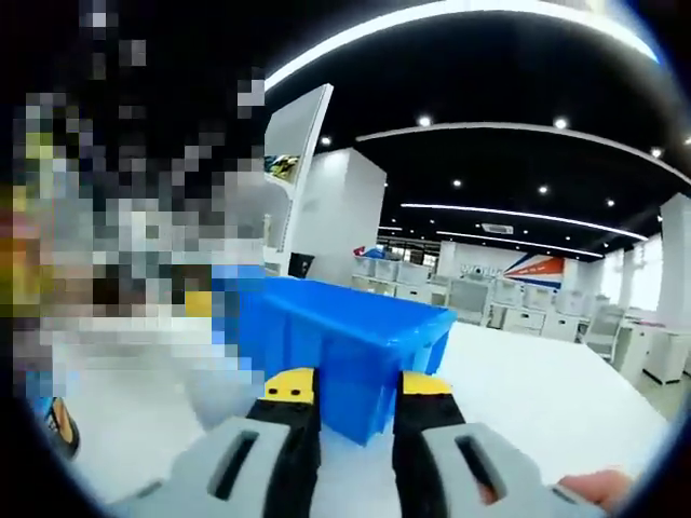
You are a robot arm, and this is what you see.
> Please determine how far apart the blue box located at (346, 335) and the spot at (334, 187) are. Tell me briefly.
approx 301 cm
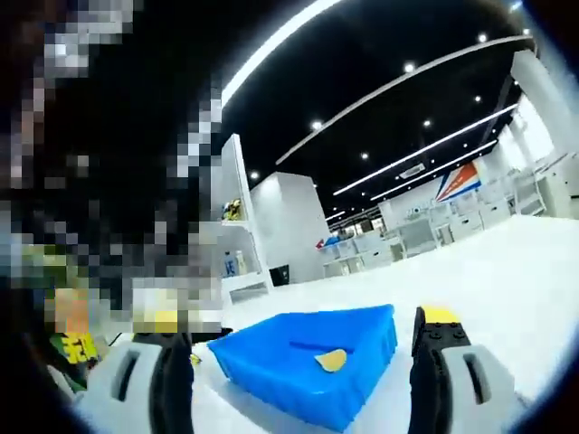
> Please determine how far apart the spot at (291, 250) and the spot at (299, 270) are. Tell me briefly.
approx 33 cm
